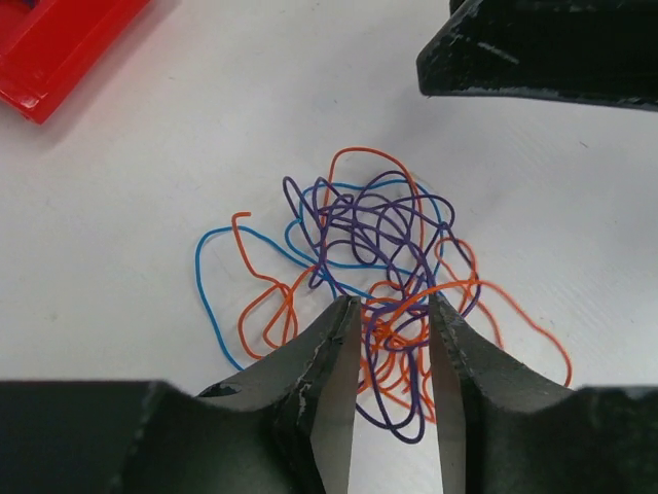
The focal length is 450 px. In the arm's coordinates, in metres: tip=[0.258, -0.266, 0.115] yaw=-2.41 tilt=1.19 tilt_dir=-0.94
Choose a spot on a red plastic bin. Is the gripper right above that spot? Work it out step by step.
Red plastic bin: pixel (39, 43)
Where the gripper would land: (346, 340)
Offset right in the picture ≈ -0.150 m
Offset up in the picture ≈ 0.124 m
Picture right, in the arm's axes = (cos(yaw), sin(yaw)) = (cos(-2.41), sin(-2.41)) = (-0.744, -0.668)
Picture up, in the arm's axes = (-sin(yaw), cos(yaw)) = (0.668, -0.744)
Move = offset right * picture right + offset up * picture up = -0.150 * (-0.744, -0.668) + 0.124 * (0.668, -0.744) = (0.194, 0.008) m
Target = tip + move = (0.258, -0.266) + (0.194, 0.008) = (0.452, -0.258) m
Distance to move = sqrt(0.194^2 + 0.008^2) = 0.194 m
Lined up (within 0.02 m)? 0.194 >= 0.02, so no
